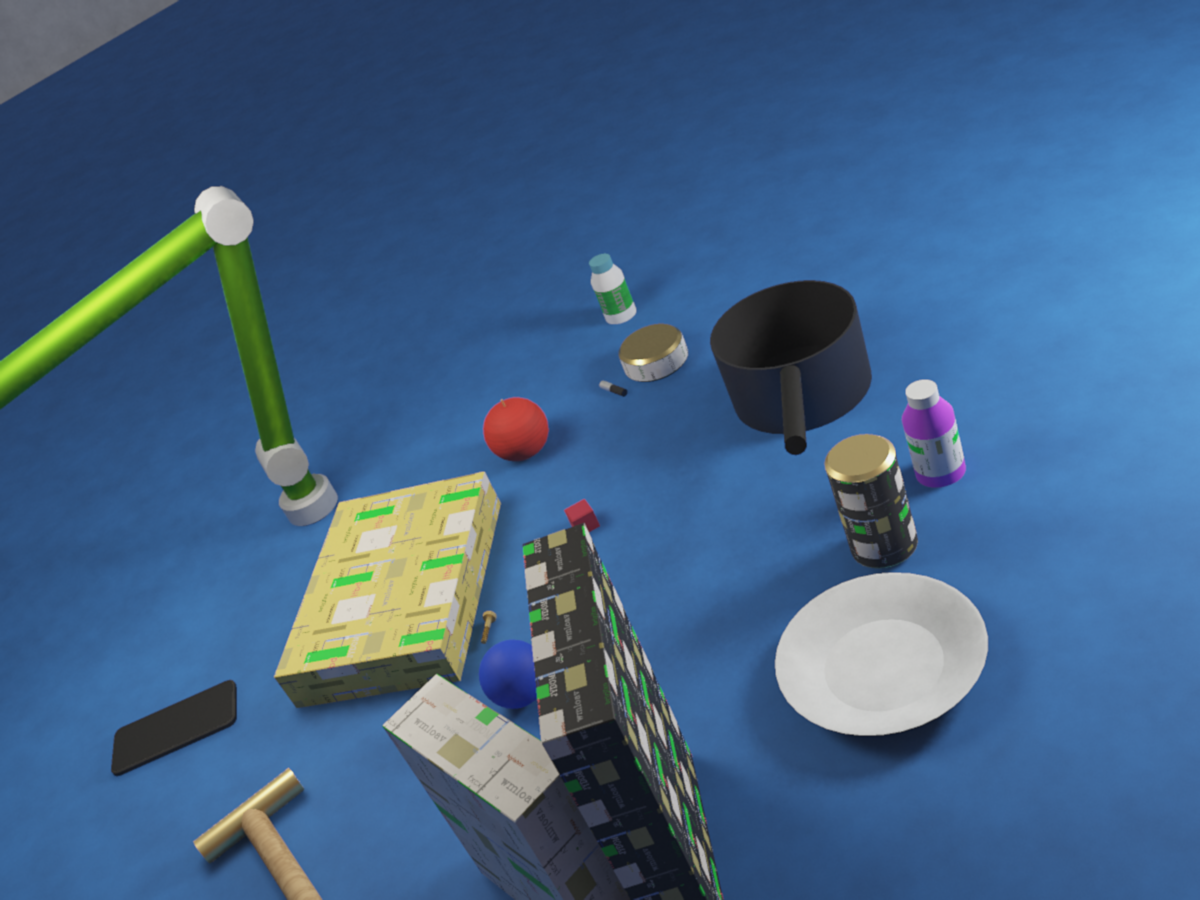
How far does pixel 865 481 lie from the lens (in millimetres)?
1180

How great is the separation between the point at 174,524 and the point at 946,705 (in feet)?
3.637

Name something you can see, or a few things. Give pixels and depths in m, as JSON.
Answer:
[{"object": "box", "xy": [392, 593], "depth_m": 1.392}, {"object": "pot", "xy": [786, 338], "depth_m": 1.569}]

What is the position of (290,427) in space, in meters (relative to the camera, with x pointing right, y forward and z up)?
(-0.382, 1.594, 0.028)

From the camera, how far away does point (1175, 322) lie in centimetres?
138.5

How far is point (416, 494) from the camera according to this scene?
1522 mm

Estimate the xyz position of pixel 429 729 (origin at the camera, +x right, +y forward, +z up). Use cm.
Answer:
(-13.1, 99.2, -21.5)

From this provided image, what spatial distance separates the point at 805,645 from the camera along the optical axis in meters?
1.190

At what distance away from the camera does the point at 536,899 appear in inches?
40.40

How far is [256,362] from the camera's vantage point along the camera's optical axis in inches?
60.21

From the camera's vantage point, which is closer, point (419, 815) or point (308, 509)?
point (419, 815)

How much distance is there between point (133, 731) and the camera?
143.1 cm

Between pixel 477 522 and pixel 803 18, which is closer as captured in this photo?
pixel 477 522

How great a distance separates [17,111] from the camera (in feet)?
12.821

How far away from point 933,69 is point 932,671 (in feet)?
4.059

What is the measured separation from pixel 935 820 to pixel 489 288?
118.3 centimetres

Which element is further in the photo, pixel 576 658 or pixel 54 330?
pixel 54 330

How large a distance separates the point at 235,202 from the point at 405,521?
0.404 meters
